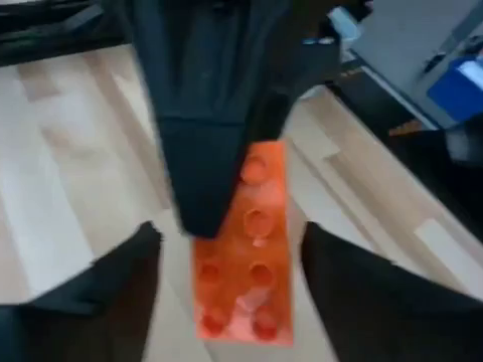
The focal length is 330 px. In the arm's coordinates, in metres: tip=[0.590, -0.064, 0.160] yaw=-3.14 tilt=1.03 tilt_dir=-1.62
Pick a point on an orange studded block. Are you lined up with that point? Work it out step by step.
Orange studded block: pixel (249, 263)
Spot straight below the gripper: (229, 240)
Error right in the picture ≈ 0.004 m
Error up in the picture ≈ -0.012 m
Picture right, in the arm's axes = (cos(yaw), sin(yaw)) = (cos(-3.14), sin(-3.14)) = (-1.000, -0.002)
Picture up, in the arm's axes = (-sin(yaw), cos(yaw)) = (0.002, -1.000)
Move = error right · picture right + error up · picture up = 0.004 · (-1.000, -0.002) + (-0.012) · (0.002, -1.000) = (-0.004, 0.012) m
Target = tip + move = (0.590, -0.064) + (-0.004, 0.012) = (0.586, -0.052) m
Distance to move = √((-0.004)² + 0.012²) = 0.013 m
Lined up (within 0.02 m)? 0.013 < 0.02, so yes
